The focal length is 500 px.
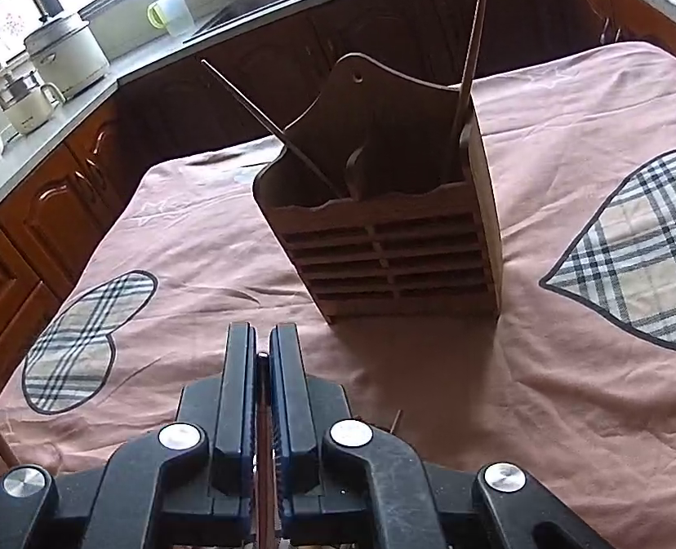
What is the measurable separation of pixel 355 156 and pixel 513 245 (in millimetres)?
168

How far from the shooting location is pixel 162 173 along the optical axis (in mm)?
763

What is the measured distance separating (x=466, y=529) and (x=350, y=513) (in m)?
0.02

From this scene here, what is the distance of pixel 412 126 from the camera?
0.33 m

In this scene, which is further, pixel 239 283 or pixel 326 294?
pixel 239 283

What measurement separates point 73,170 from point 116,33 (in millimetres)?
1053

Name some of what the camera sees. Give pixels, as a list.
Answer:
- thin dark chopstick (264,495)

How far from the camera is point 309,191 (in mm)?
368

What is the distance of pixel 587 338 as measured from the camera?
0.30 meters

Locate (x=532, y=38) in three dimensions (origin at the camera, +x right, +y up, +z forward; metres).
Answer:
(0.571, 0.629, 1.224)

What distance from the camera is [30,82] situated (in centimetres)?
138.1

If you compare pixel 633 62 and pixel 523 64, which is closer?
pixel 633 62

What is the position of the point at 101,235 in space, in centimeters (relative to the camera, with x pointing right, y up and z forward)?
(-70.9, 10.7, 139.7)

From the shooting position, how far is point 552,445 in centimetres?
26.4

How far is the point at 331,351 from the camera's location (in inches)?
15.01

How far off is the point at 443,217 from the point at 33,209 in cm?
122.9

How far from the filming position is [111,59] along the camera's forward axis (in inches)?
79.18

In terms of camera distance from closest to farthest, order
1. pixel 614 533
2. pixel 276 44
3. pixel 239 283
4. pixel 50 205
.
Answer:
pixel 614 533
pixel 239 283
pixel 50 205
pixel 276 44
